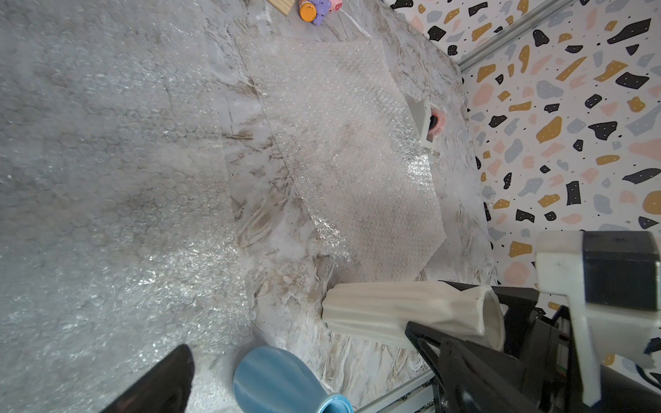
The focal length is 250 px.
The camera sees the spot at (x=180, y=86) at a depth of 25.2 centimetres.
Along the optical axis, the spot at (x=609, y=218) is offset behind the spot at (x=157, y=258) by 35.6 centimetres.
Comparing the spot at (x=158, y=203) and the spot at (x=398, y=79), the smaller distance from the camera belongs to the spot at (x=158, y=203).
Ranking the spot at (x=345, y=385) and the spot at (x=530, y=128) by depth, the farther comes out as the spot at (x=530, y=128).
